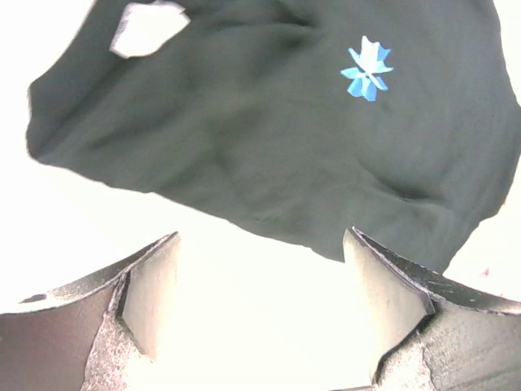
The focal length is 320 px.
Input: is the white label at pixel (x=147, y=24) farther than 400 mm from the gripper fingertips, measured straight-line?
(a) Yes
(b) No
Output: b
Input: For reaching the black cloth at pixel (x=239, y=124), does the white label at pixel (x=147, y=24) go up or down in the picture?
(a) up
(b) down
Output: b
Input: Toward which side of the frame must the black cloth at pixel (x=239, y=124) be moved to get to the white label at pixel (x=147, y=24)? Select left or right.
(a) left
(b) right
Output: a
